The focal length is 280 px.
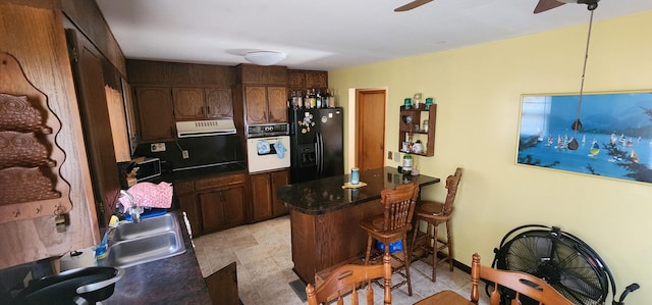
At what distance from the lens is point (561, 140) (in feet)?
6.95

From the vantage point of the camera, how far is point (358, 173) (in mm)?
2873

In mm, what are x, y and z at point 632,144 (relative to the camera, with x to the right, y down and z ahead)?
(1981, -53, 1802)

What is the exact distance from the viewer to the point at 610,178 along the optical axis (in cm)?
192

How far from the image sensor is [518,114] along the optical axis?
2375 mm

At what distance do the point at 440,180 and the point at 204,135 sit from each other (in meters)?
3.05

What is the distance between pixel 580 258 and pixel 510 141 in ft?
3.25

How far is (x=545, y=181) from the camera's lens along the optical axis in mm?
2256

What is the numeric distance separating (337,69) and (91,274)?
400cm

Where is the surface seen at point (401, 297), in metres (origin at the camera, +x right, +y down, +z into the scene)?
(0.70, 1.33, 2.57)

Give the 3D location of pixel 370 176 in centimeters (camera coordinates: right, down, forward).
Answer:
(51, 28, 323)

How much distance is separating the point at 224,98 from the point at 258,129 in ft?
2.19

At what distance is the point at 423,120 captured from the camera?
3.16 metres

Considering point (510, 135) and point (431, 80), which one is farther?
point (431, 80)

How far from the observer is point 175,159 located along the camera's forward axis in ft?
13.0

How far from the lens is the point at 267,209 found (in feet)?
13.9

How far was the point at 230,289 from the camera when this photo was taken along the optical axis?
6.56 ft

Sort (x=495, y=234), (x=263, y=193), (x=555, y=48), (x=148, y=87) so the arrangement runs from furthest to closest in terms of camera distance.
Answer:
(x=263, y=193), (x=148, y=87), (x=495, y=234), (x=555, y=48)

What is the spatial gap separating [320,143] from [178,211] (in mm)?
2381

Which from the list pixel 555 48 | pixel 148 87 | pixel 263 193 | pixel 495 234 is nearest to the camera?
pixel 555 48

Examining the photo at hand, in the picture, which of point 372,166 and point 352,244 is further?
point 372,166

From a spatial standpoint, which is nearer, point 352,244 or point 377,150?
point 352,244

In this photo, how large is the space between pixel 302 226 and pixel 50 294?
6.10 ft
